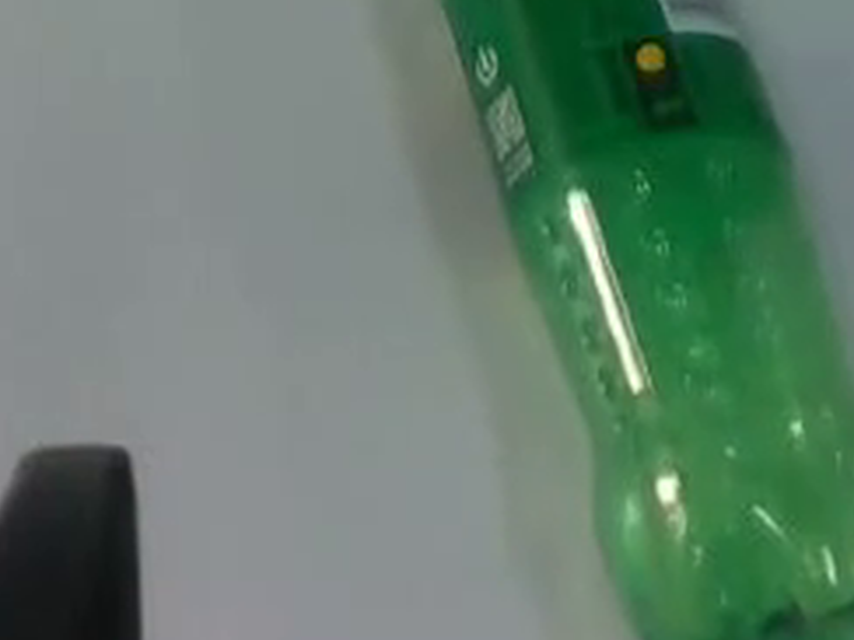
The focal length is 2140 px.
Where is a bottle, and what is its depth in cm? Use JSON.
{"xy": [761, 508], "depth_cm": 40.6}
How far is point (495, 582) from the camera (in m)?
0.440
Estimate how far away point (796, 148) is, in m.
0.502
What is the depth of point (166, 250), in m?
0.476
